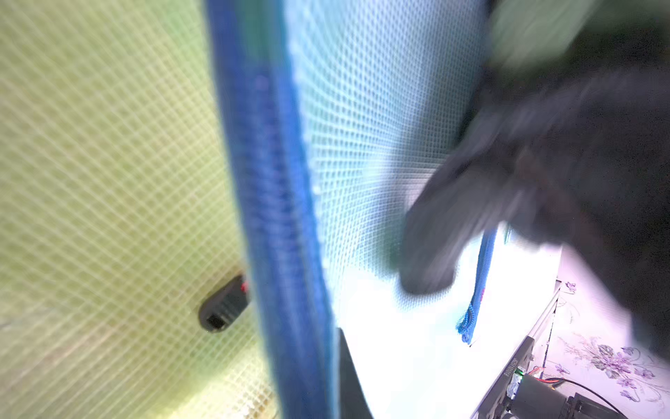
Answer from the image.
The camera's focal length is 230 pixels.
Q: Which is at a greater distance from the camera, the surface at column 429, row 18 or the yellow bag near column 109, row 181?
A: The surface at column 429, row 18.
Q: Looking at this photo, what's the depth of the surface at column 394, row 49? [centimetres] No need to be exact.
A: Approximately 8cm.
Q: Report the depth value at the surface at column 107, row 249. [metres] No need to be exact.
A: 0.06m, roughly.
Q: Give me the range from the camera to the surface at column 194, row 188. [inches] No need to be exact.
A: 3in from the camera.
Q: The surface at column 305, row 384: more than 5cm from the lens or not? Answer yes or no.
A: yes
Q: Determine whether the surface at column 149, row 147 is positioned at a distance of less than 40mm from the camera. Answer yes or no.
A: no
